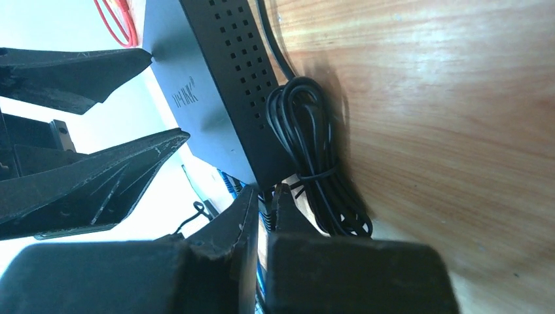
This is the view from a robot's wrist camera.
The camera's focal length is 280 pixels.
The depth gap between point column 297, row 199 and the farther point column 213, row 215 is 0.392 m.
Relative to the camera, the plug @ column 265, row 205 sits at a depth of 0.107 m.
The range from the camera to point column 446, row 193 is 0.070 m.
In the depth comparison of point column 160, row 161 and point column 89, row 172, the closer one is point column 89, row 172.
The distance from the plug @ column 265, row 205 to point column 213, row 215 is 0.466 m.
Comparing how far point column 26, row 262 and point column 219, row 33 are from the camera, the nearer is point column 26, row 262.
